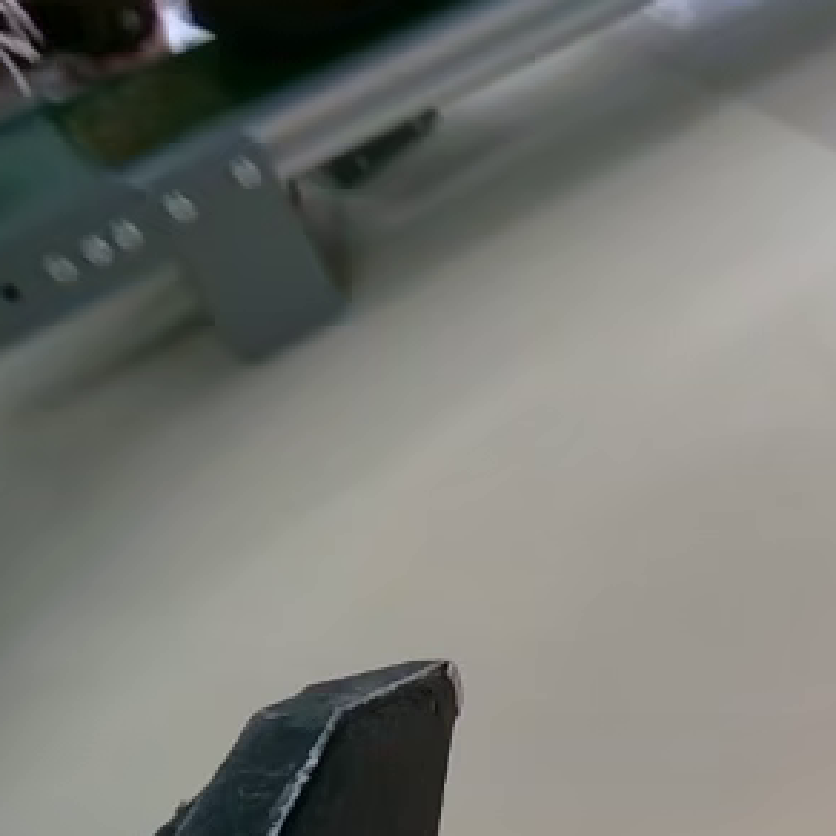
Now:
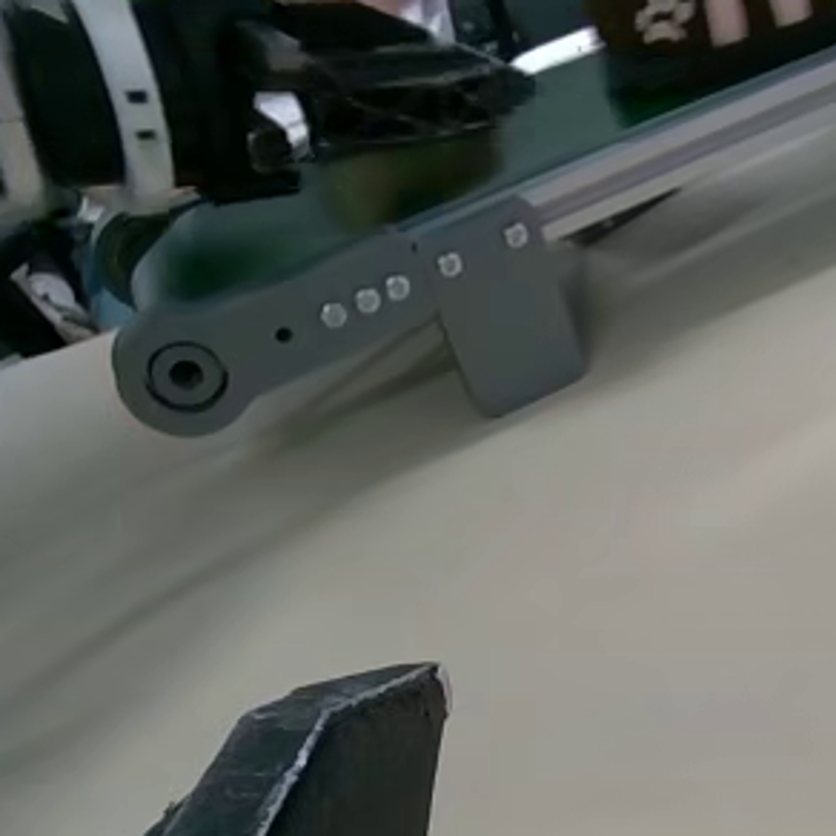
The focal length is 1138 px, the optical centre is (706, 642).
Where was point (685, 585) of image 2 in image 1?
[451, 506]
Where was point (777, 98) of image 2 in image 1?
[503, 16]
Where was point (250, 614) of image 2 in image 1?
[18, 585]
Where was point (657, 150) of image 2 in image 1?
[389, 75]
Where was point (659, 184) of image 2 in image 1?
[396, 113]
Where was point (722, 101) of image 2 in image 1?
[448, 23]
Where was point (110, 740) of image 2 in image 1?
out of view
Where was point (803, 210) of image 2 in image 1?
[557, 132]
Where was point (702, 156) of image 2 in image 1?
[434, 79]
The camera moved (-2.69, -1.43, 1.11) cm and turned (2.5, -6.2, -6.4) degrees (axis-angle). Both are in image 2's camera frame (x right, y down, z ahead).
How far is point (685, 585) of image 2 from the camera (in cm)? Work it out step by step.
In image 1: (451, 506)
Lens distortion: small
Without the rotation = (451, 506) rotated by (-2.5, 6.2, 6.4) degrees = (592, 538)
Disparity in x = 592 - 685 = -93 px
Pixels from centre = 592 - 706 = -114 px
Depth = (focal length · move right - pixels from centre · move ahead) / disparity = (1138 · (-2.69) - (-114) · 1.11) / (-93) = (-3061.22 - (-126.54)) / (-93) = -2934.68 / (-93) = 31.6 cm
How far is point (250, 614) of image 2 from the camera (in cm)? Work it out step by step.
In image 1: (18, 585)
Lens distortion: too large to triangulate
Depth by eye ≈ 35.0 cm
